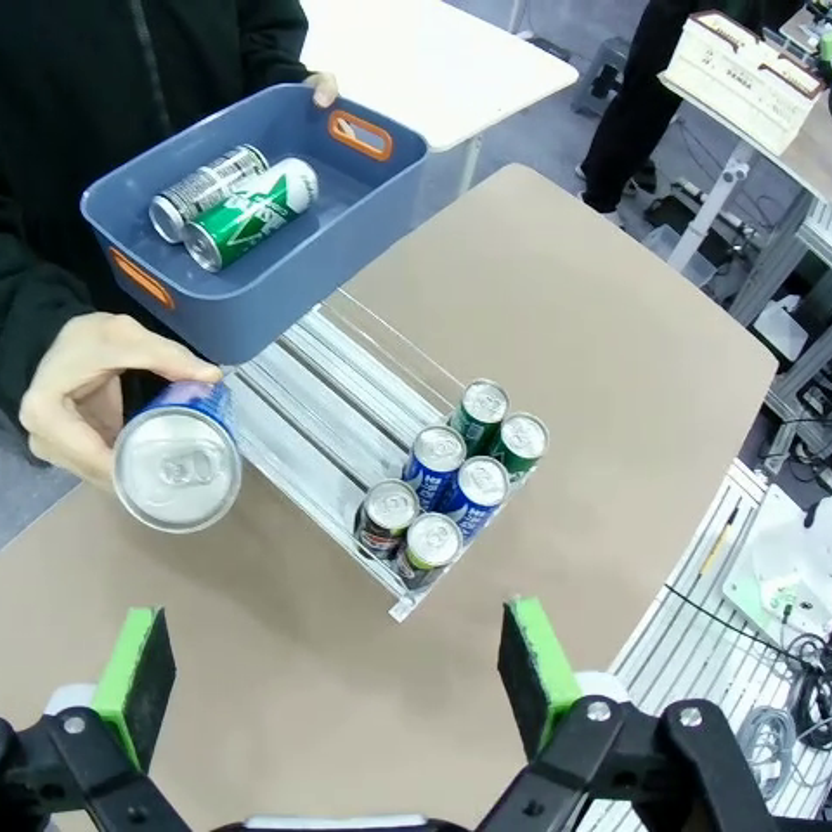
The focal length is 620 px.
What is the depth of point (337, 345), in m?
0.815
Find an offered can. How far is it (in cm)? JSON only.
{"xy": [274, 198], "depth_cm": 53.7}
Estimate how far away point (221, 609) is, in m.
0.652
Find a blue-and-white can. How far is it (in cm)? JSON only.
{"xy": [479, 493], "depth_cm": 58.0}
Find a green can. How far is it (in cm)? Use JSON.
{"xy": [482, 408], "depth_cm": 62.7}
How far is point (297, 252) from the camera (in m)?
0.449
